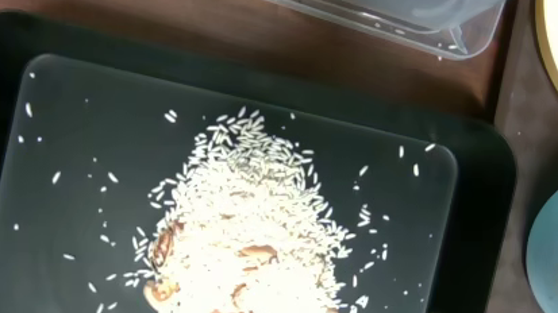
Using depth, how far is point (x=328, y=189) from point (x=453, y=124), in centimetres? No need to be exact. I'd say 7cm.
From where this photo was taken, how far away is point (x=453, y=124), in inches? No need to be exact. Maybe 9in.
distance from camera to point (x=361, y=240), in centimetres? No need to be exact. That's 25cm.
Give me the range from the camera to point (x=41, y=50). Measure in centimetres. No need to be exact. About 23cm from the camera.
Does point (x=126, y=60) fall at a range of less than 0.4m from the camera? Yes.
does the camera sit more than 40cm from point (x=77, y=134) No.
